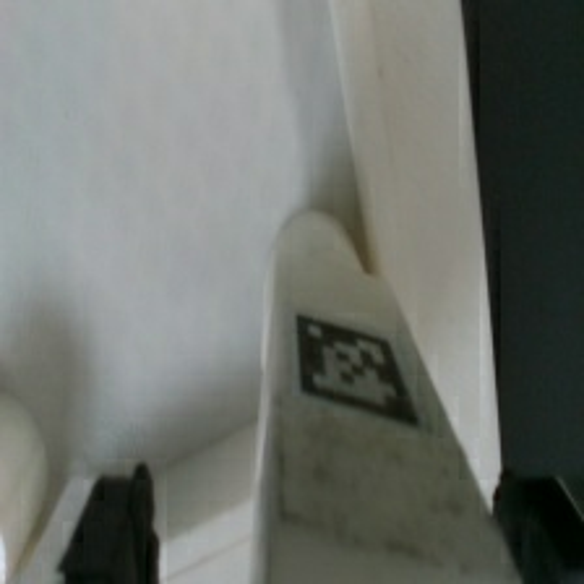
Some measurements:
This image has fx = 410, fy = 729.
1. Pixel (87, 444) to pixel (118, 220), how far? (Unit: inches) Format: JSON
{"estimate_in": 1.9}
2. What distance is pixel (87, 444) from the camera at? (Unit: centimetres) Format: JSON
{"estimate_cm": 14.3}
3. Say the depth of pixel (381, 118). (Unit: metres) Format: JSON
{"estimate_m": 0.102}
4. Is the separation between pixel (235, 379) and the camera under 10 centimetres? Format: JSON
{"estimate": false}
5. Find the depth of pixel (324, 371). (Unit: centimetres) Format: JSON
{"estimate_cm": 7.4}
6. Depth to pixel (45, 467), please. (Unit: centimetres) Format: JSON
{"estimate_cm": 14.3}
